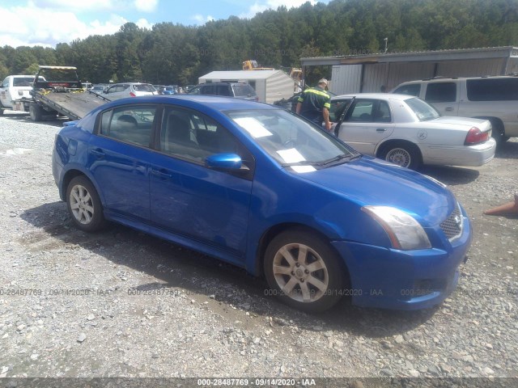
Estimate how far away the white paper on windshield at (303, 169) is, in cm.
314.1
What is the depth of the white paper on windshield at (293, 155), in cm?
330.5
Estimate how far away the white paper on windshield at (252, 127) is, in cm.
344.7
